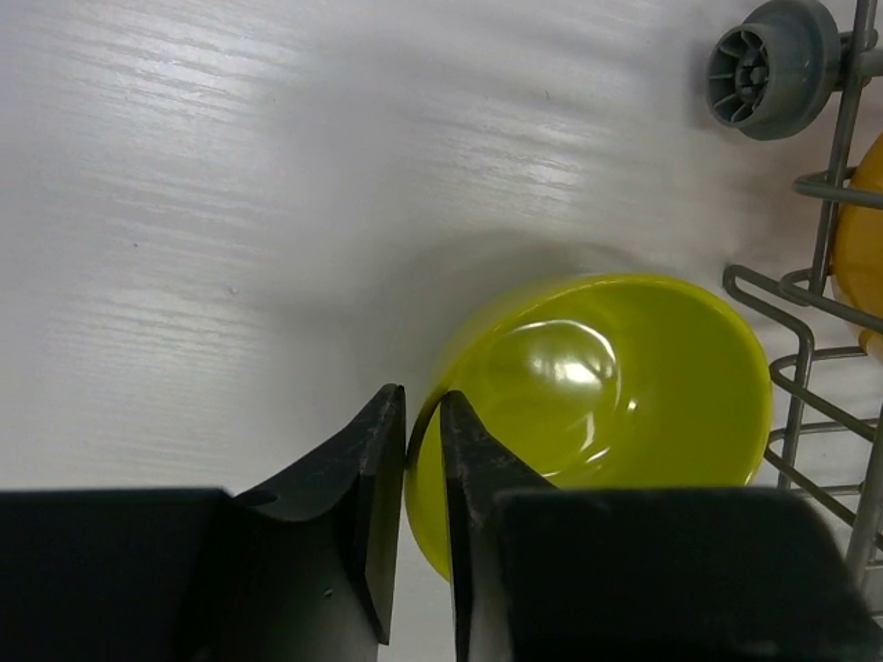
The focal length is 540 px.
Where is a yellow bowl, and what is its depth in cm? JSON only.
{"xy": [627, 379], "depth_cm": 19.2}
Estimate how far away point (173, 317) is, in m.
0.17
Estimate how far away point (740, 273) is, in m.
0.19
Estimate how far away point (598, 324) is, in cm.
18.4
